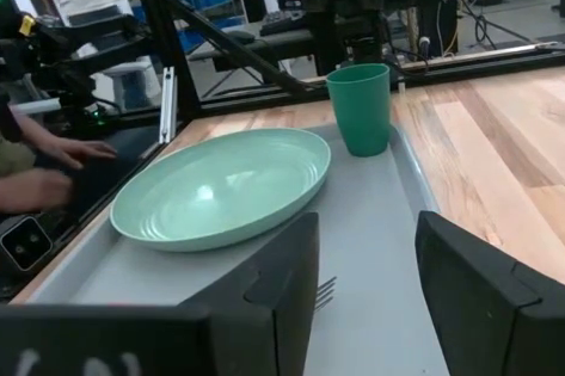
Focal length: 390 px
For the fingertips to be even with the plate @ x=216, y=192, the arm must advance 33.7 cm.
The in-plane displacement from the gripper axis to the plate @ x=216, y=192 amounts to 15.4 cm left and 14.4 cm down.
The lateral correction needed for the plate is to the left.
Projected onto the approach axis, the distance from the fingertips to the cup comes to 36.7 cm.
